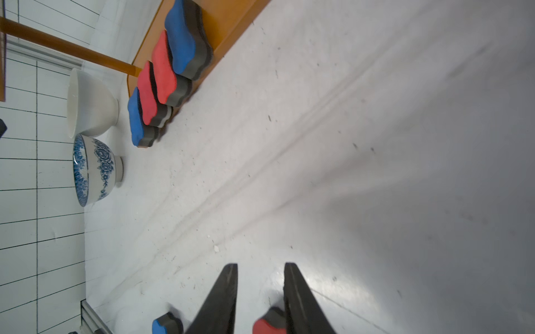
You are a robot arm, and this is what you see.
Query: How far does the TCP still need to travel forward to reach the level of the white bowl seen at x=97, y=167?
Result: 20.8 centimetres
Query: For the white bowl seen at x=97, y=167, what's the left/right correction for the gripper?
Result: 26.8 centimetres left
